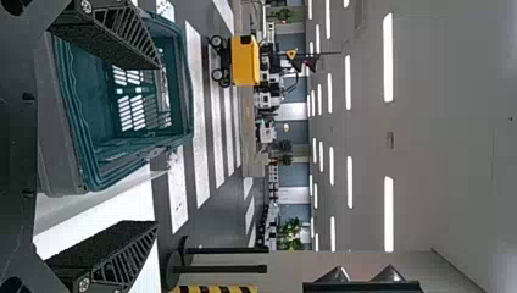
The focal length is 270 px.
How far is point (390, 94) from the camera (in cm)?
386.4
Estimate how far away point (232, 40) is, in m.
4.03
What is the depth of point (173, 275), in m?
2.40
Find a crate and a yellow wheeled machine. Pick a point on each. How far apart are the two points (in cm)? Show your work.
Crate: pixel (126, 109), depth ≈ 50.6 cm
Yellow wheeled machine: pixel (238, 49), depth ≈ 403.5 cm
Difference in the image plane ≈ 139.7 cm
Depth difference = 403.5 - 50.6 = 352.9 cm
Total distance = sqrt(difference in the image plane^2 + depth difference^2) = sqrt(139.7^2 + 352.9^2) = 379.5 cm
